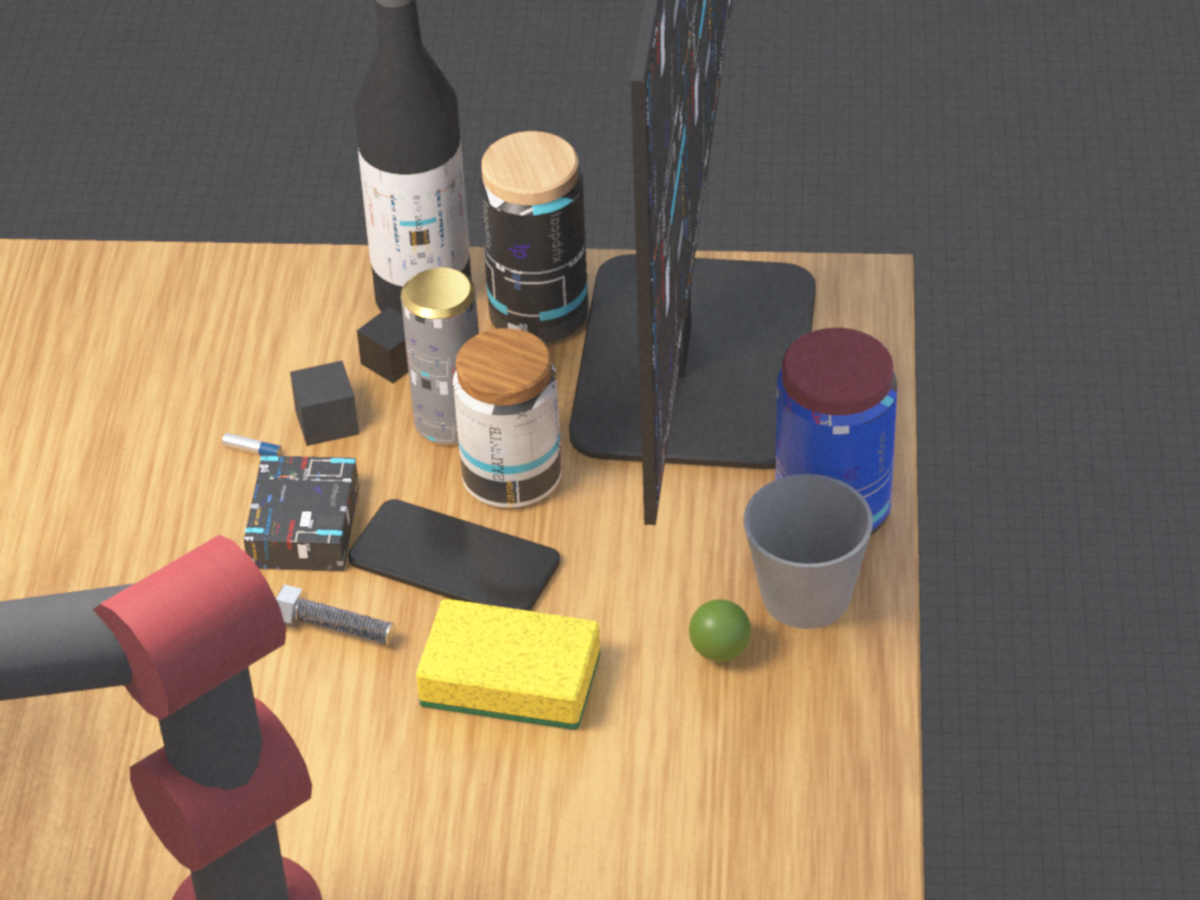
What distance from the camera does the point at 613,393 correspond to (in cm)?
228.2

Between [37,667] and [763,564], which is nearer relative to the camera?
[37,667]

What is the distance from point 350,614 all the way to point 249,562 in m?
0.398

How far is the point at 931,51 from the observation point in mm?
3691

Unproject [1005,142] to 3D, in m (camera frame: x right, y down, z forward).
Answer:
(0.469, -0.356, 3.566)

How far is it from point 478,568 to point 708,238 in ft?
4.440

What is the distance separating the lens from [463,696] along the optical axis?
6.778 feet

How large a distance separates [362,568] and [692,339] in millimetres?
326

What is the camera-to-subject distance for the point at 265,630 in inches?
68.12

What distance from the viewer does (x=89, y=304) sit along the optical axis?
2.385 meters

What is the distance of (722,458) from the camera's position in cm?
223.2

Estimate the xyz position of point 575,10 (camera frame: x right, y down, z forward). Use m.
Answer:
(-0.030, -0.538, 3.770)

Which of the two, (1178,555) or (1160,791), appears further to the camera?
(1178,555)

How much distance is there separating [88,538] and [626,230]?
1.365 metres

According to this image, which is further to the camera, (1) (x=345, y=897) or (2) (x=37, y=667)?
(1) (x=345, y=897)

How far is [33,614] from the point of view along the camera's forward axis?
5.729 ft

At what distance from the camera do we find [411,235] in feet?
7.517
